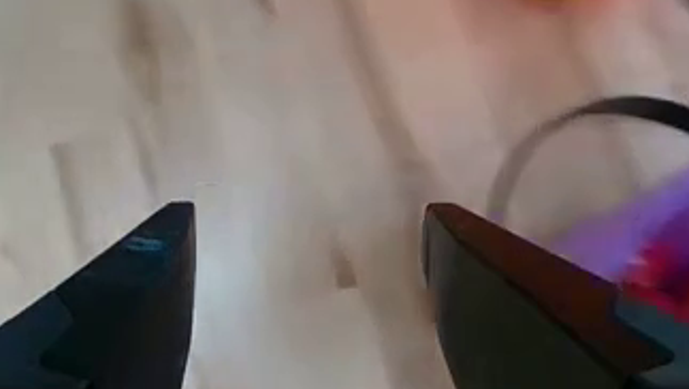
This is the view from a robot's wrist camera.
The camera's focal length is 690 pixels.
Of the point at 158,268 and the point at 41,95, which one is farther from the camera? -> The point at 41,95.
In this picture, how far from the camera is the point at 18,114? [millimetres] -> 343 mm.
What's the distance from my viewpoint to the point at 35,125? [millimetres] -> 343 mm.
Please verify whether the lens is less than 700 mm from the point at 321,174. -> Yes.
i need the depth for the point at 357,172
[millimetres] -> 350 mm.
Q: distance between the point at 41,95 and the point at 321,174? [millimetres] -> 151 mm.
